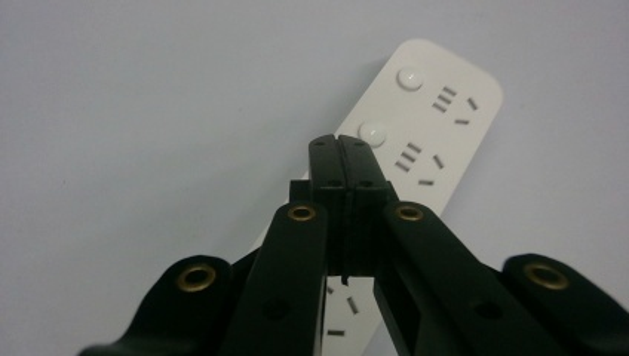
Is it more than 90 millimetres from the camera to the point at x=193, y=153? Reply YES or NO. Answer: YES
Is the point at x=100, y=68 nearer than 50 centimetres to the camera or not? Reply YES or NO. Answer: YES
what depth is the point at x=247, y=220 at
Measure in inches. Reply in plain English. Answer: The point at x=247, y=220 sits 7.3 inches from the camera.
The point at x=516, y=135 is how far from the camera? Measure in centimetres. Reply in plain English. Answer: The distance from the camera to the point at x=516, y=135 is 20.9 centimetres.
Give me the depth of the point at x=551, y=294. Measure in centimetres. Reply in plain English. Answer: The camera is separated from the point at x=551, y=294 by 5.7 centimetres.
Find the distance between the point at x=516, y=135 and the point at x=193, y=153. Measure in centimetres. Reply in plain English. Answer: The point at x=193, y=153 lies at a distance from the point at x=516, y=135 of about 20.7 centimetres.
